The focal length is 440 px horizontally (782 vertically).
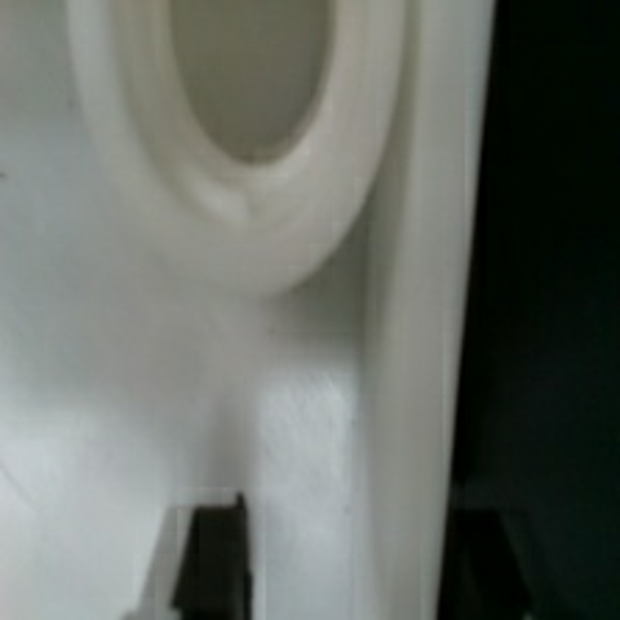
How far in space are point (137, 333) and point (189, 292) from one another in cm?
1.2

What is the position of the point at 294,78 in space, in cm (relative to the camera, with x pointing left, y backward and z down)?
(0.4, -8.3, -2.4)

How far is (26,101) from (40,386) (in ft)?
0.107

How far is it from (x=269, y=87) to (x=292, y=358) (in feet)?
0.103

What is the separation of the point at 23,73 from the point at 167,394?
43 mm

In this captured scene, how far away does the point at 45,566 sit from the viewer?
3.90 inches

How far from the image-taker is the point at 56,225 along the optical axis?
3.33 inches

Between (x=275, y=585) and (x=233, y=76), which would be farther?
(x=275, y=585)

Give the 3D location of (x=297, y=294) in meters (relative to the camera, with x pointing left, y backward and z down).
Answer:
(0.004, -0.091, -0.001)

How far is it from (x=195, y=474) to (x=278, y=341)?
1.01 inches

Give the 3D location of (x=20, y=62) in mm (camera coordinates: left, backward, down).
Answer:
(53, -78, -24)

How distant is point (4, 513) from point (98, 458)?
2.2cm

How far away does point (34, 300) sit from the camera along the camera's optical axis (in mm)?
87

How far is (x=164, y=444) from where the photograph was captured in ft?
0.313

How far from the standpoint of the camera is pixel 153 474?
3.81 inches

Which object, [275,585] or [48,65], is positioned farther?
[275,585]

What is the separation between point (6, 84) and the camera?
0.079 m

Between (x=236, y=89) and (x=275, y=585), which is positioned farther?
(x=275, y=585)

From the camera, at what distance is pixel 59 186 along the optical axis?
8.3 centimetres

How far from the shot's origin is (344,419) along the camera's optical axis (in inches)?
3.73

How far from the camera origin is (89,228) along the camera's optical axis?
0.279 feet
